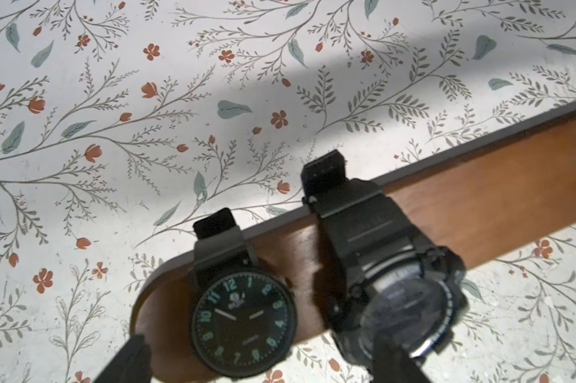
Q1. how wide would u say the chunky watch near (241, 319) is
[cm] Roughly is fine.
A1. about 3 centimetres

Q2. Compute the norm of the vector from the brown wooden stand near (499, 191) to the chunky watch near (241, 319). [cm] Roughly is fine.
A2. about 11 centimetres

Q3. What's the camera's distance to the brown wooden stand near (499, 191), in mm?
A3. about 141 millimetres

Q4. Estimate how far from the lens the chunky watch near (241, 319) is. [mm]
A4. about 124 millimetres

